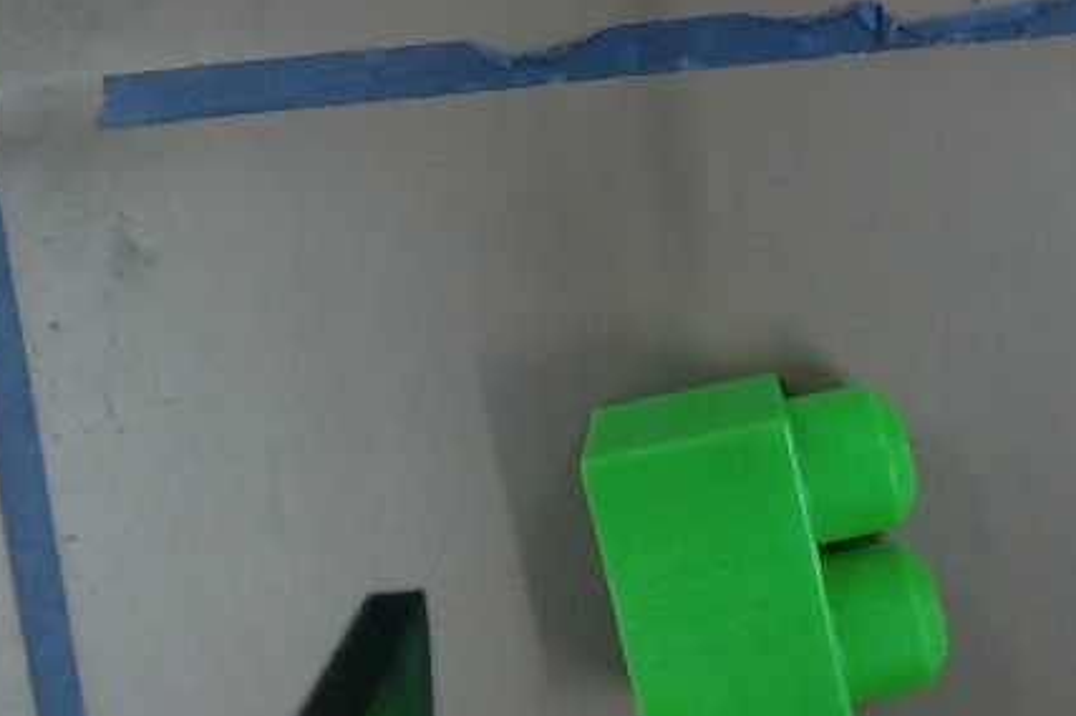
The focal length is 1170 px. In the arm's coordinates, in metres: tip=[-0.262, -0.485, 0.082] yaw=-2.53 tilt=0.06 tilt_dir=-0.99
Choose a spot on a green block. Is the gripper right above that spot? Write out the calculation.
Green block: at (757, 634)
Spot straight below the gripper: (761, 506)
Error right in the picture ~ -0.002 m
Error up in the picture ~ -0.023 m
Picture right, in the arm's axes = (cos(yaw), sin(yaw)) = (cos(-2.53), sin(-2.53)) = (-0.819, -0.574)
Picture up, in the arm's axes = (-sin(yaw), cos(yaw)) = (0.574, -0.819)
Move = error right * picture right + error up * picture up = -0.002 * (-0.819, -0.574) + (-0.023) * (0.574, -0.819) = (-0.012, 0.020) m
Goal = tip + move = (-0.262, -0.485) + (-0.012, 0.020) = (-0.274, -0.465) m
Distance to move = sqrt((-0.012)**2 + 0.020**2) = 0.023 m
Lined up (within 0.02 m)? 0.023 >= 0.02, so no
